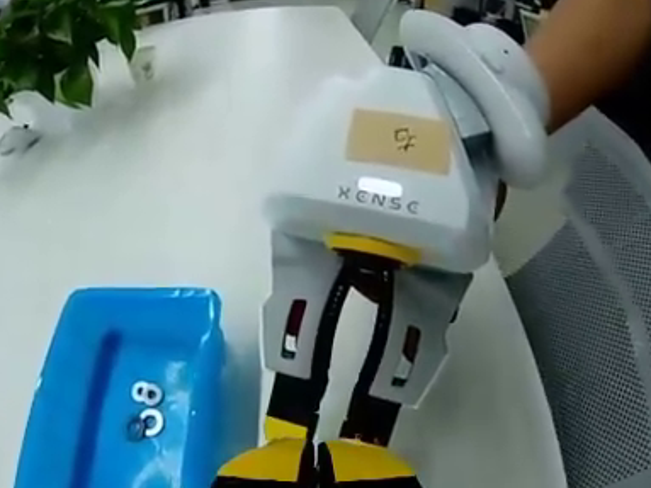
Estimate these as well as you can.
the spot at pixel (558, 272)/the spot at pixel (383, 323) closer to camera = the spot at pixel (383, 323)
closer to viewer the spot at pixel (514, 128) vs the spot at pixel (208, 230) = the spot at pixel (514, 128)
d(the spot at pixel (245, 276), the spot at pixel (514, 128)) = 25 cm
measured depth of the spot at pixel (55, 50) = 36 cm
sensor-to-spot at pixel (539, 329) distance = 31 cm
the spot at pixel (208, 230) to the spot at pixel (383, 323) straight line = 24 cm
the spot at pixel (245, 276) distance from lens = 30 cm
